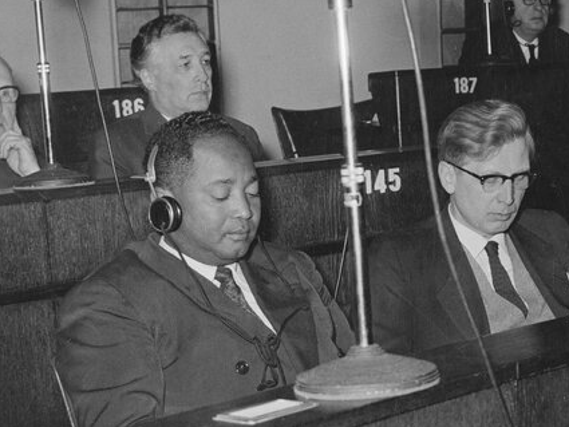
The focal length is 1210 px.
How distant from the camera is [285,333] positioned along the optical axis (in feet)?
8.45

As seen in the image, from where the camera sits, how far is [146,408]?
2.25m

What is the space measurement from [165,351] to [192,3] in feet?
23.6

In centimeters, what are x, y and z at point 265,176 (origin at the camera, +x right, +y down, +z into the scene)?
(-6, -12, 390)

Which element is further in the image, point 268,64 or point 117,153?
point 268,64

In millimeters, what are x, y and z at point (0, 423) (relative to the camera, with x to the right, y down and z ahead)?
(-806, 597, 3503)

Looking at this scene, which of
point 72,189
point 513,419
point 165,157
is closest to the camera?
point 513,419

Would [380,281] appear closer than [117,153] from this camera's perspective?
Yes

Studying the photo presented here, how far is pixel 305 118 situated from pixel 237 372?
382 centimetres

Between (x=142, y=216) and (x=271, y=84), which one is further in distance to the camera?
(x=271, y=84)

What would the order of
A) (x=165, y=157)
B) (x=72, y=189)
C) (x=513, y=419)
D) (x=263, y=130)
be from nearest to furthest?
(x=513, y=419), (x=165, y=157), (x=72, y=189), (x=263, y=130)

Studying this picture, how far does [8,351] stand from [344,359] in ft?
6.27

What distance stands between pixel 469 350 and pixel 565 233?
1.18 meters

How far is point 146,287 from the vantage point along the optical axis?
8.01 ft

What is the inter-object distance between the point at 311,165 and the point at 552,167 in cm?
157

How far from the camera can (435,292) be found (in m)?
2.83

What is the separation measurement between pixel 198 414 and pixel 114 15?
25.1ft

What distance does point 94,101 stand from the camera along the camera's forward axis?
6.58 meters

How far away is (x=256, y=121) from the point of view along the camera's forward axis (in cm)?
953

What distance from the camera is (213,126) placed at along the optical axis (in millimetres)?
2582

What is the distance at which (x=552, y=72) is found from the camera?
570 centimetres

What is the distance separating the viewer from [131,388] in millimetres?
2281

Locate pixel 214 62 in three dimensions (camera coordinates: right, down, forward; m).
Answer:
(-0.54, -1.17, 9.34)
